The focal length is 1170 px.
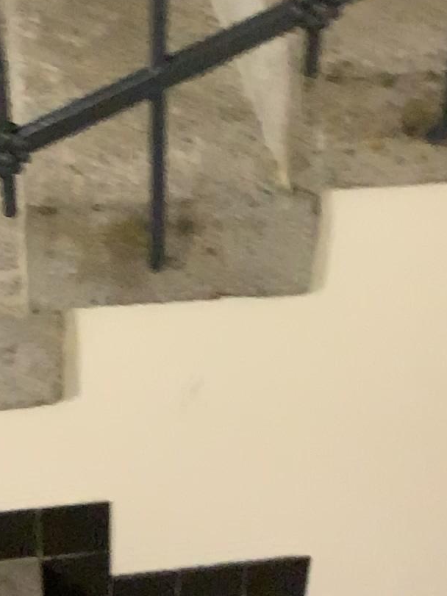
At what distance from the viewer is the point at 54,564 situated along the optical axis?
1.69 m

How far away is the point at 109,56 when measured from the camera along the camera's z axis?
152 centimetres

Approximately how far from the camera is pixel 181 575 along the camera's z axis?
5.78 ft

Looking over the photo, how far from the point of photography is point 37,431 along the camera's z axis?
1.52 m

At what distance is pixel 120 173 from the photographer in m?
1.32

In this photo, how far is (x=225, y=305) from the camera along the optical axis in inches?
56.5
